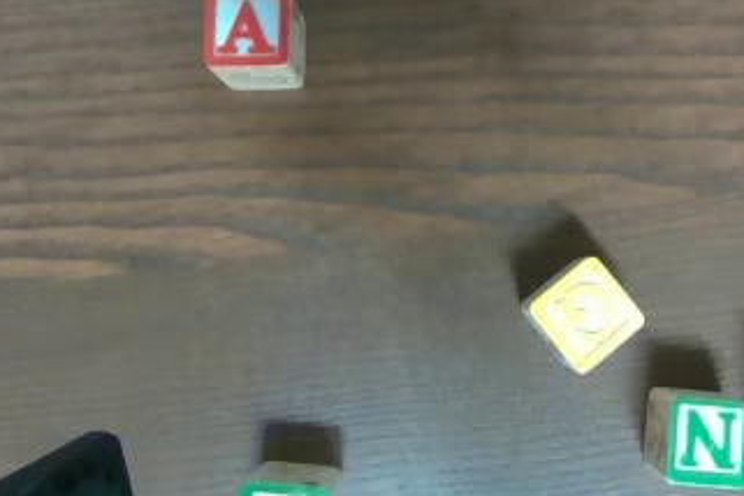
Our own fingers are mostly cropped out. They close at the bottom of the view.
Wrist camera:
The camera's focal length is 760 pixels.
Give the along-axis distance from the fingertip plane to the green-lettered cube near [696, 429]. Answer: 12.9 cm
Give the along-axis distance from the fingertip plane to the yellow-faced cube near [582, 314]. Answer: 14.7 cm
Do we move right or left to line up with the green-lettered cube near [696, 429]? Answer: right
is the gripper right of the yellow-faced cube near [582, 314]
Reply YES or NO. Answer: NO
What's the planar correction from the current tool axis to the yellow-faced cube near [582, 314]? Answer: 3.6 cm to the right, then 7.4 cm down
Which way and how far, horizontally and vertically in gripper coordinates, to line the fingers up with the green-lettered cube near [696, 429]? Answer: 7.5 cm to the right, then 10.9 cm down
